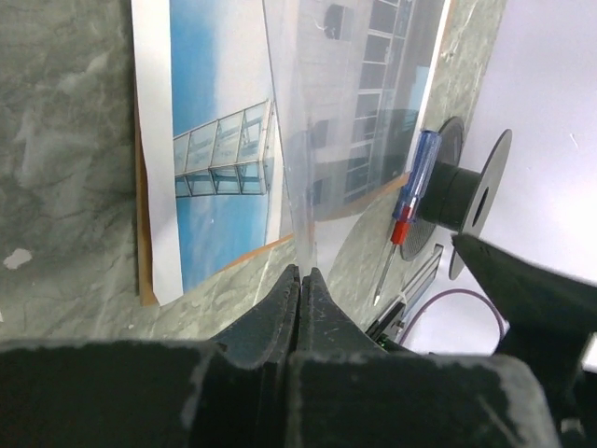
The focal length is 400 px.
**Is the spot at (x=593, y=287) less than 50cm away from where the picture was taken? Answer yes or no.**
Yes

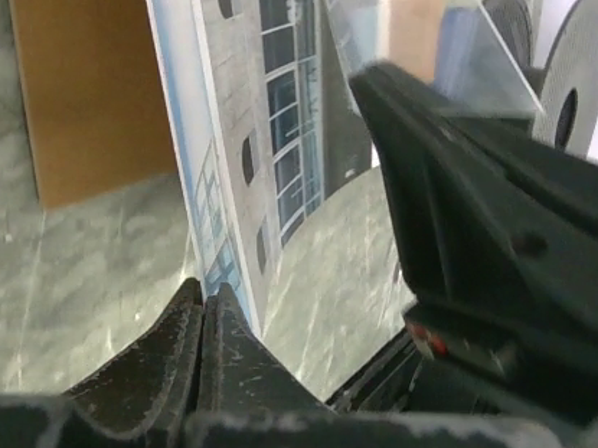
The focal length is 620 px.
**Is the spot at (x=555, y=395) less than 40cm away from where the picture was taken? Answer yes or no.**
Yes

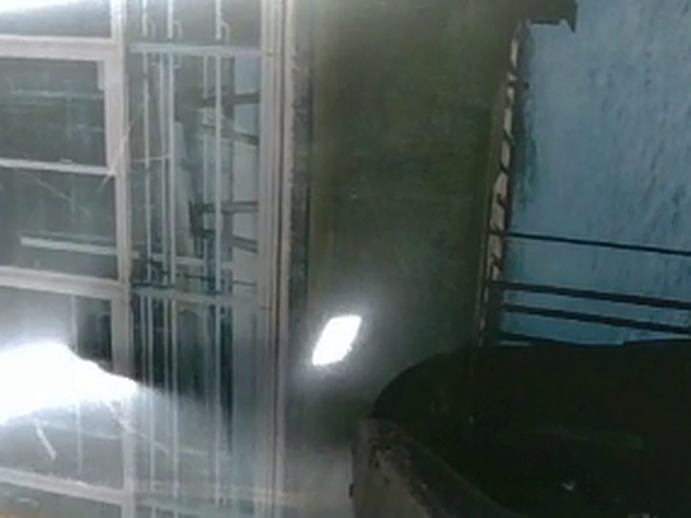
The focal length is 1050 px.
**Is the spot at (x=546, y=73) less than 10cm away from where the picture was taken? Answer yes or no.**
No

